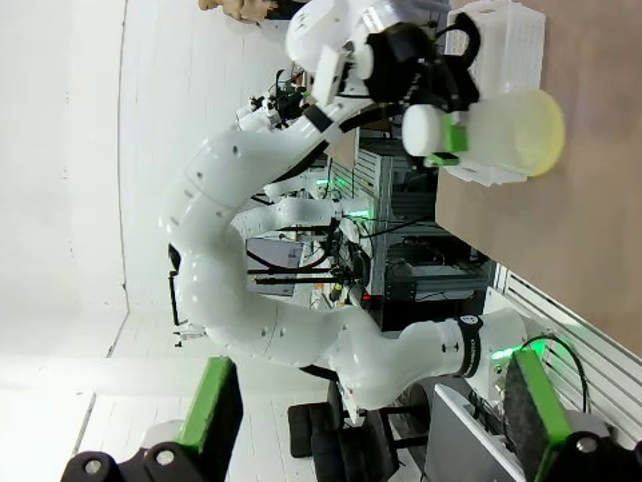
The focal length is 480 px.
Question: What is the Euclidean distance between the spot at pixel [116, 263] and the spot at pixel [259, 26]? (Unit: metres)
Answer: 2.86 m

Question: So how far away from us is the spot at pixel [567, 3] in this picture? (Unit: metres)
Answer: 0.57 m

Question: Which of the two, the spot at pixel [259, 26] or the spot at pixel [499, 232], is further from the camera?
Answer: the spot at pixel [259, 26]

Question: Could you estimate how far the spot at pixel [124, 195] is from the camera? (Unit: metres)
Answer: 4.65 m

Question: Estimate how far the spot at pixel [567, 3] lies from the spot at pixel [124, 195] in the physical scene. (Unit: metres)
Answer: 4.71 m

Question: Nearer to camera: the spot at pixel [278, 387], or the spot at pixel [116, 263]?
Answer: the spot at pixel [278, 387]

